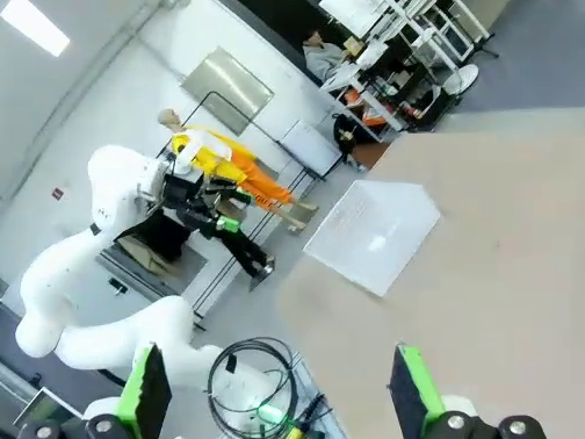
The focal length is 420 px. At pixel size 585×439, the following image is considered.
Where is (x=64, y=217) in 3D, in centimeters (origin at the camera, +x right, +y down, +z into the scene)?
(-241.4, -3.3, 403.2)

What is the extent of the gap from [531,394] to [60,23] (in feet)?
10.478

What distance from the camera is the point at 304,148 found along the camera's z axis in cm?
407.2

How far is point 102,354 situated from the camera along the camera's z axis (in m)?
0.800

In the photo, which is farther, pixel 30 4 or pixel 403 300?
pixel 30 4

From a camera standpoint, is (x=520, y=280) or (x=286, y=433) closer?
(x=520, y=280)

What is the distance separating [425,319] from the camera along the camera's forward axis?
609 millimetres

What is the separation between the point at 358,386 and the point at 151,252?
11.331ft

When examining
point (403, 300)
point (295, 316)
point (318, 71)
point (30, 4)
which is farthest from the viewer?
point (318, 71)

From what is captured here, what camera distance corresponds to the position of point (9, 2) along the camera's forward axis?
171.5cm

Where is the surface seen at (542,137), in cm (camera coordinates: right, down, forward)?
(43.4, -14.4, 63.5)

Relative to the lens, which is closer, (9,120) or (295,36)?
(9,120)

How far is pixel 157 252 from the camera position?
12.545ft

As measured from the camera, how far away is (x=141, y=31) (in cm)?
386.5

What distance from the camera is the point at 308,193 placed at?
4.273 m

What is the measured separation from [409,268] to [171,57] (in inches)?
156.10

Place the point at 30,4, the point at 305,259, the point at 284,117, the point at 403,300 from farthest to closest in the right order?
the point at 284,117 > the point at 30,4 > the point at 305,259 > the point at 403,300

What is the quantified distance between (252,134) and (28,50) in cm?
242.1

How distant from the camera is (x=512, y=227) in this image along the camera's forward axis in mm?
576

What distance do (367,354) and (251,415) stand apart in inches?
15.85

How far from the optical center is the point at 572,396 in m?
0.337

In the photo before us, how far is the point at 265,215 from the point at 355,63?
1.839m

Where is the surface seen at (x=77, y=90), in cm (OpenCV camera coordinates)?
(-209.1, -128.7, 363.2)
